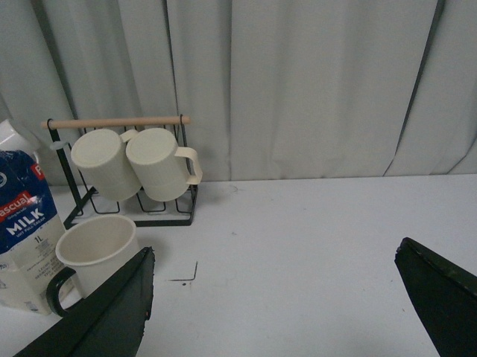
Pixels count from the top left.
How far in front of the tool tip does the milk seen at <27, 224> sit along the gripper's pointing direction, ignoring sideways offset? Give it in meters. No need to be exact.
Approx. 0.18m
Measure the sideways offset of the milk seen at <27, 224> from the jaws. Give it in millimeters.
Left 240mm
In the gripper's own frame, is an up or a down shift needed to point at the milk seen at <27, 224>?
Down
